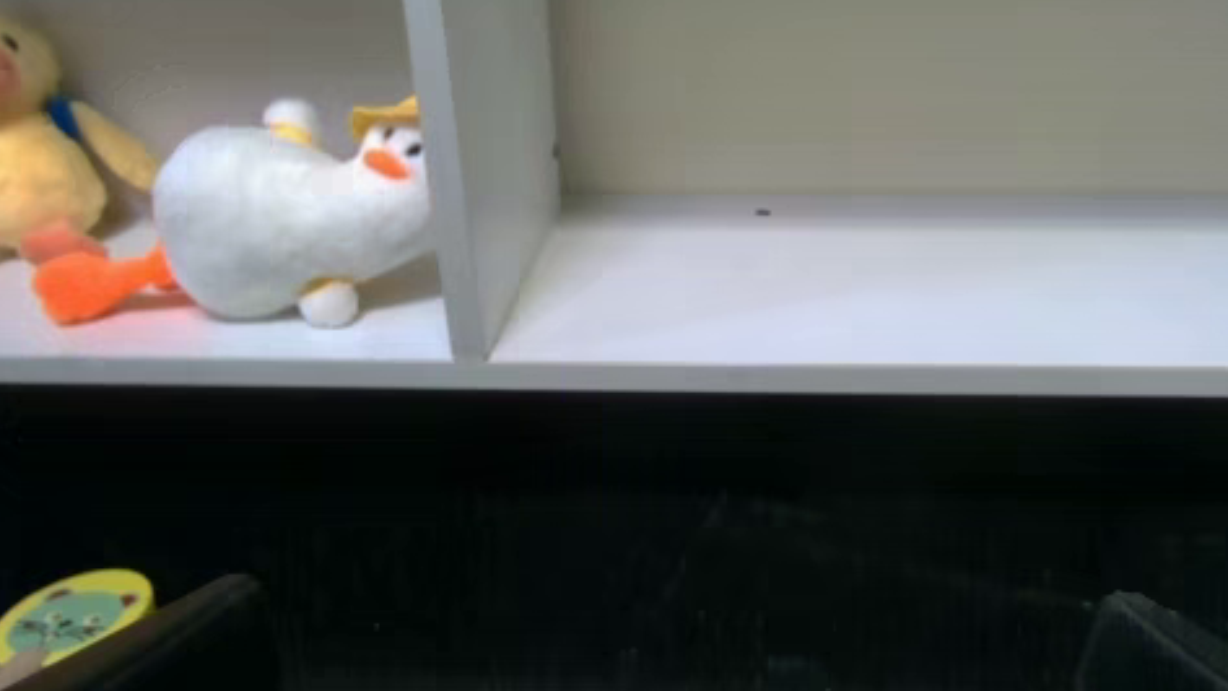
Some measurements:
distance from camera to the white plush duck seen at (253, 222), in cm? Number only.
32.7

